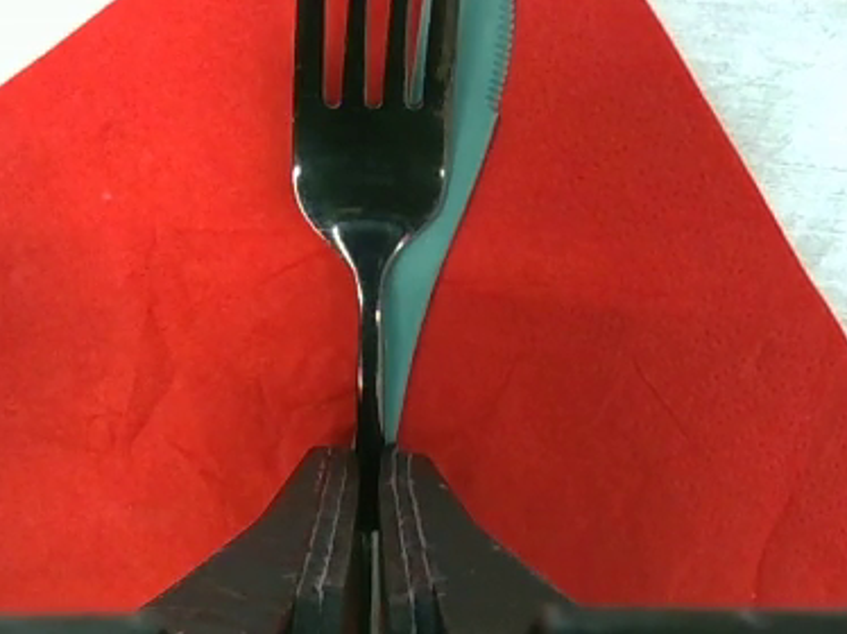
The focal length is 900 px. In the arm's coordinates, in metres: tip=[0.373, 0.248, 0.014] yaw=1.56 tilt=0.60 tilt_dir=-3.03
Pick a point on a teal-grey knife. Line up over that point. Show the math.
Teal-grey knife: pixel (483, 32)
Going straight down, the gripper lands at: (357, 445)
Offset right in the picture ≈ 0.019 m
Offset up in the picture ≈ 0.067 m
Picture right, in the arm's axes = (cos(yaw), sin(yaw)) = (cos(1.56), sin(1.56)) = (0.011, 1.000)
Picture up, in the arm's axes = (-sin(yaw), cos(yaw)) = (-1.000, 0.011)
Move = offset right × picture right + offset up × picture up = 0.019 × (0.011, 1.000) + 0.067 × (-1.000, 0.011) = (-0.067, 0.020) m
Goal = tip + move = (0.373, 0.248) + (-0.067, 0.020) = (0.306, 0.268) m
Distance to move = √((-0.067)² + 0.020²) = 0.070 m
Already lined up (within 0.02 m)? 0.070 ≥ 0.02, so no
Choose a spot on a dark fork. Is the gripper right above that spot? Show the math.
Dark fork: pixel (372, 146)
Going straight down, the gripper lands at: (357, 445)
Offset right in the picture ≈ 0.003 m
Offset up in the picture ≈ 0.051 m
Picture right, in the arm's axes = (cos(yaw), sin(yaw)) = (cos(1.56), sin(1.56)) = (0.011, 1.000)
Picture up, in the arm's axes = (-sin(yaw), cos(yaw)) = (-1.000, 0.011)
Move = offset right × picture right + offset up × picture up = 0.003 × (0.011, 1.000) + 0.051 × (-1.000, 0.011) = (-0.051, 0.004) m
Goal = tip + move = (0.373, 0.248) + (-0.051, 0.004) = (0.322, 0.252) m
Distance to move = √((-0.051)² + 0.004²) = 0.051 m
Lined up (within 0.02 m)? 0.051 ≥ 0.02, so no
